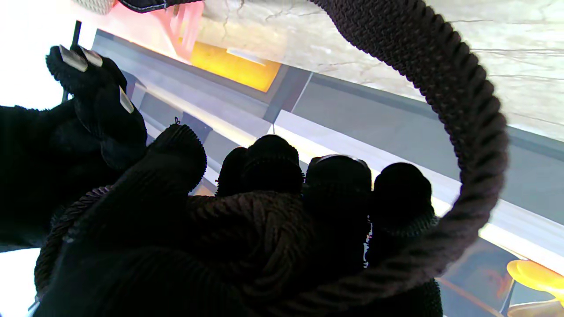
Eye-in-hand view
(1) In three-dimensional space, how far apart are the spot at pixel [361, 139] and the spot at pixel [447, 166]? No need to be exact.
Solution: ~12 centimetres
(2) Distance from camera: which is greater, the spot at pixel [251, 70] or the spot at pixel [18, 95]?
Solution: The spot at pixel [18, 95]
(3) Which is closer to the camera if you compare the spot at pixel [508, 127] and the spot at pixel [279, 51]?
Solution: The spot at pixel [508, 127]
